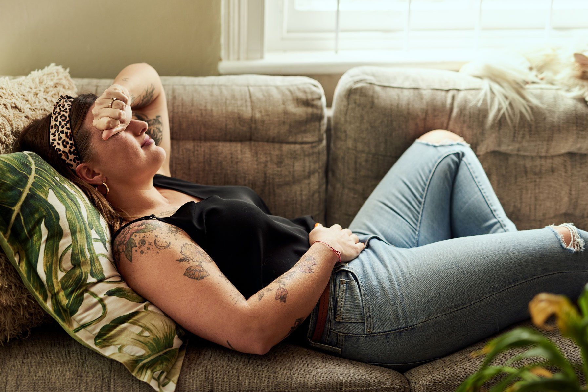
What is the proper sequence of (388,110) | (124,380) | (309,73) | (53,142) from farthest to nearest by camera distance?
(309,73)
(388,110)
(53,142)
(124,380)

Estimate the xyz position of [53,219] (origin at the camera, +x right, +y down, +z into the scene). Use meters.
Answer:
(-0.49, 0.05, 0.97)

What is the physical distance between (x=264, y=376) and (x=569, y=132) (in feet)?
4.29

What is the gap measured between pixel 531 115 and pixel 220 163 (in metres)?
1.06

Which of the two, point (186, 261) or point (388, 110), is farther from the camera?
point (388, 110)

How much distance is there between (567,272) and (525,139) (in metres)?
0.62

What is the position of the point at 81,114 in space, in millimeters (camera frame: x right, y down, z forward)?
(-545, -209, 1210)

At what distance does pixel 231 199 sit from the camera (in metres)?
1.28

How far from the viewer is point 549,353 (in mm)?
493

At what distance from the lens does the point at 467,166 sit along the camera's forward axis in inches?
58.3

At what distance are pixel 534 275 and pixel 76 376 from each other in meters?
1.04

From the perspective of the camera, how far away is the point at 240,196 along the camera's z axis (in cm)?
136

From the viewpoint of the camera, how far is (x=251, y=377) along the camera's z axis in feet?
3.30

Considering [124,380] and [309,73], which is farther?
[309,73]

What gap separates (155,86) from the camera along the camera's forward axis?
4.86 ft

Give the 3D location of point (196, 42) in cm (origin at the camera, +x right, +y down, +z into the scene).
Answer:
(-37, -58, 178)

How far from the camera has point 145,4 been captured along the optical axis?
5.58ft

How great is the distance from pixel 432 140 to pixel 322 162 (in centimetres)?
37

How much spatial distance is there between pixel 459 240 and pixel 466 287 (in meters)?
0.15

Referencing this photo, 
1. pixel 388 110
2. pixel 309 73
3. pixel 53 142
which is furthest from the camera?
pixel 309 73

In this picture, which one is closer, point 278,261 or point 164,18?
point 278,261

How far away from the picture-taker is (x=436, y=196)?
1461mm

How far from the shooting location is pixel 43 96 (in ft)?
4.30
